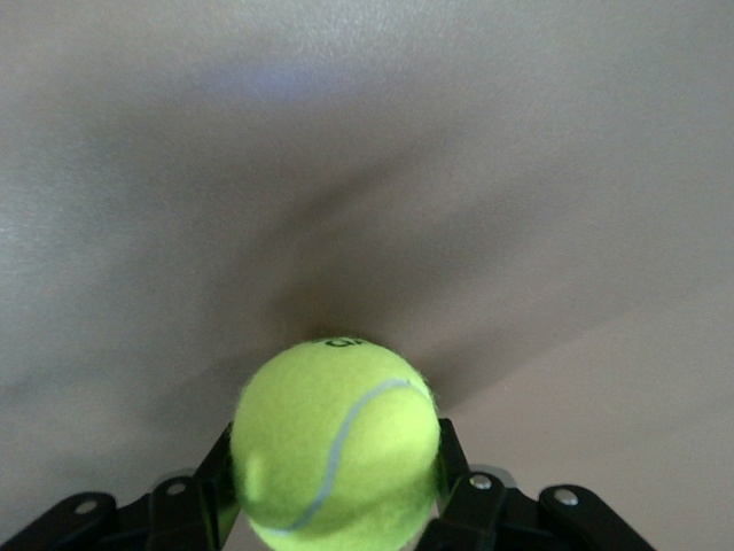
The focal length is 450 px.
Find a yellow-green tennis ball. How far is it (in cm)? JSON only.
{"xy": [335, 436], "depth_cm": 11.5}
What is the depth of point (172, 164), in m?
0.130
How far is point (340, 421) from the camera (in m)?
0.117
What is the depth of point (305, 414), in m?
0.119
